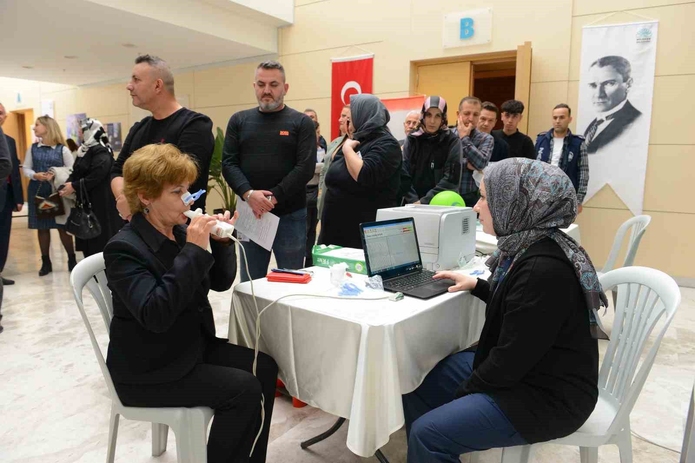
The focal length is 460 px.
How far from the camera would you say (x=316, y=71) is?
6.51m

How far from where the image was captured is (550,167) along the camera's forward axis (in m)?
1.32

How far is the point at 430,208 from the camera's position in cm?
210

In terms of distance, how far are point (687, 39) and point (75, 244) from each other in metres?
6.45

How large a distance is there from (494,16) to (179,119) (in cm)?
422

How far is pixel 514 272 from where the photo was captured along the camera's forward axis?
130 centimetres

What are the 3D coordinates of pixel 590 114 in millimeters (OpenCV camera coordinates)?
(2521, -1221, 4824)

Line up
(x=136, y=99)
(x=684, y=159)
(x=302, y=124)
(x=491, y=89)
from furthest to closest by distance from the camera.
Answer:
(x=491, y=89), (x=684, y=159), (x=302, y=124), (x=136, y=99)

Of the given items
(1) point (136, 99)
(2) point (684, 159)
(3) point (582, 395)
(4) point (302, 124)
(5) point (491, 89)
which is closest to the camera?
(3) point (582, 395)

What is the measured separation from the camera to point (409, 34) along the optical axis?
5.70 m

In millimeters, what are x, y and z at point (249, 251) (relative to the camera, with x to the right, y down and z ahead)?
(-547, 112, 2580)

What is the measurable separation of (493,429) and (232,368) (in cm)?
80

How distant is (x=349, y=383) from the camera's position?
4.62 ft

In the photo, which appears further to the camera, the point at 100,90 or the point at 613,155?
the point at 100,90

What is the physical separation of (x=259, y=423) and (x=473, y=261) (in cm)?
124

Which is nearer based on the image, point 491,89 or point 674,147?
point 674,147

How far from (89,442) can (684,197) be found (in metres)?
5.27

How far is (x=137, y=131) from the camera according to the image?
2316 mm

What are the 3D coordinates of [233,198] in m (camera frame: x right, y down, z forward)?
(-1.60, -0.47, 6.56)

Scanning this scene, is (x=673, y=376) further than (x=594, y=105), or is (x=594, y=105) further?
(x=594, y=105)

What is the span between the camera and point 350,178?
2.49 metres

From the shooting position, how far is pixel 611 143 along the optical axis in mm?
4762

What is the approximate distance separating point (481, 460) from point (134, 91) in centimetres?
224
